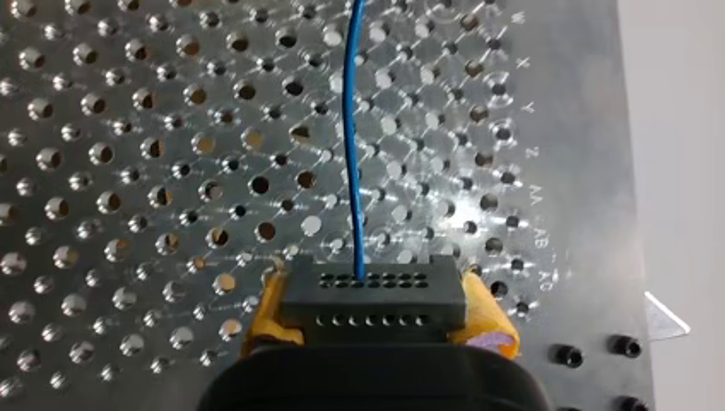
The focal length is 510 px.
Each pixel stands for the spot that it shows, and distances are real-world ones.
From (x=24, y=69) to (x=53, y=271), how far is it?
0.081m

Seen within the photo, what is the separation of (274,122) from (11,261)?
11.9 centimetres

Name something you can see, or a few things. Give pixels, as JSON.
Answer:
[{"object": "black connector", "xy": [371, 288]}]

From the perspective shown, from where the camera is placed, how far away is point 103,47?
208mm

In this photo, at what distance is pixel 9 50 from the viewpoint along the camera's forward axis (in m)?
0.203

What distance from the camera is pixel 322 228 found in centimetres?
22.3

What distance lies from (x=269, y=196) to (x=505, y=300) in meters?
0.116

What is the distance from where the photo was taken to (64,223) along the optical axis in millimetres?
209

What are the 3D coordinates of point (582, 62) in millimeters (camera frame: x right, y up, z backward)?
(99, 72, -236)

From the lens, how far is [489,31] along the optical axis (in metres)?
0.229

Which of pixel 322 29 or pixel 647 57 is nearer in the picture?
pixel 322 29

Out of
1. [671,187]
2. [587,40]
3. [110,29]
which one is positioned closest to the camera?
[110,29]

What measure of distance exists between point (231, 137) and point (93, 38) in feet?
0.216

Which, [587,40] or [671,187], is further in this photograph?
[671,187]

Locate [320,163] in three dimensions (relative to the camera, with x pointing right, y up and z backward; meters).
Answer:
(-0.019, 0.024, -0.221)

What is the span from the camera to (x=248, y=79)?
21.6cm

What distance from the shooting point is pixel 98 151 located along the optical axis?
0.209 m

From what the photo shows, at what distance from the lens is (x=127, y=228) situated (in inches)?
8.35
